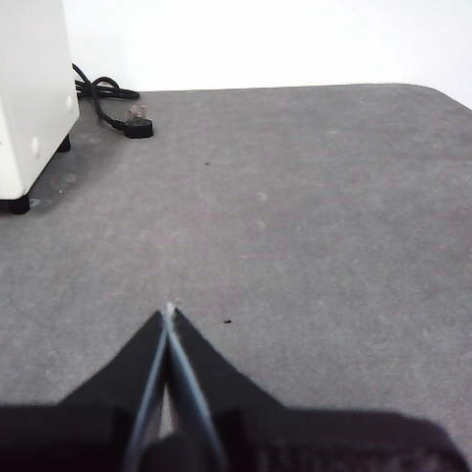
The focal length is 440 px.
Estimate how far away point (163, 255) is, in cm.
35.4
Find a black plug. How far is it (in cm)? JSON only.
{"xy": [138, 127], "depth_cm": 56.0}
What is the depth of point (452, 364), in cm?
26.0
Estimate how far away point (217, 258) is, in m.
0.349
